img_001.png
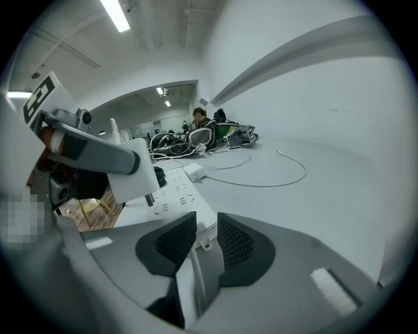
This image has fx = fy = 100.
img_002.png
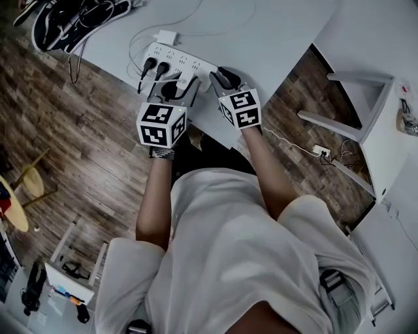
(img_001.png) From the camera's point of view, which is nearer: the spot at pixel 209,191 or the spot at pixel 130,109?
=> When the spot at pixel 209,191 and the spot at pixel 130,109 are compared by distance to the camera, the closer is the spot at pixel 209,191.
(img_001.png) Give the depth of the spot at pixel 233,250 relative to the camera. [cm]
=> The spot at pixel 233,250 has a depth from the camera of 7.0 centimeters.
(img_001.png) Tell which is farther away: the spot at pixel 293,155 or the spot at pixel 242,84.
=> As for the spot at pixel 293,155 and the spot at pixel 242,84, the farther away is the spot at pixel 242,84.
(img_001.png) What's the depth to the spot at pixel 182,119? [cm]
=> In camera coordinates, the spot at pixel 182,119 has a depth of 468.8 centimeters.
